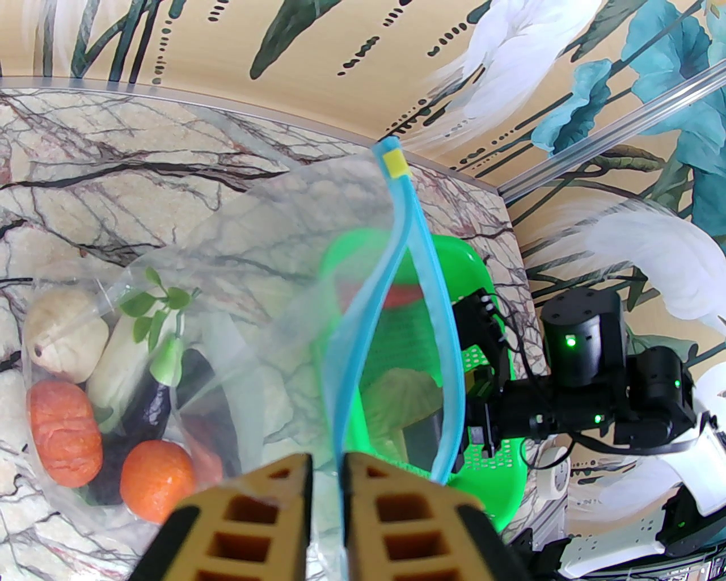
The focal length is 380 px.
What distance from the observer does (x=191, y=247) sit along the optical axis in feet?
1.139

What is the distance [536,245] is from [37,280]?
0.919 m

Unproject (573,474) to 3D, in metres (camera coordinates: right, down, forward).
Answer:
(0.572, 0.459, 0.646)

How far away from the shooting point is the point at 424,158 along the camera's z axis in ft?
2.215

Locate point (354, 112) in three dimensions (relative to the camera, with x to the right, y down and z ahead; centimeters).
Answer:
(3.7, -25.2, 53.4)

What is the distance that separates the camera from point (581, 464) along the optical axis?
0.635 m

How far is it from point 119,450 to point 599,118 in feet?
3.003

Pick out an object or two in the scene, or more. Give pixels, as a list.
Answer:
- clear bag (254, 256)
- blue zipper (448, 328)

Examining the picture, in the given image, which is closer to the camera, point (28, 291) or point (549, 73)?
point (28, 291)

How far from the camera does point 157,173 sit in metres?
0.356

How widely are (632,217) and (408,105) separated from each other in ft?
1.773

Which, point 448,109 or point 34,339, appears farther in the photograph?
point 448,109

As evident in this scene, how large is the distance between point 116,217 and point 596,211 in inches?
34.07

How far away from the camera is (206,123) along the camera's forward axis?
0.409 meters

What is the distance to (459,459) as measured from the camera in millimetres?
282

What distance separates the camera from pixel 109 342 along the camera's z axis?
9.76 inches

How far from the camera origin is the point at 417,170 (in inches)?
24.60

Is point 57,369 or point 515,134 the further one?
point 515,134
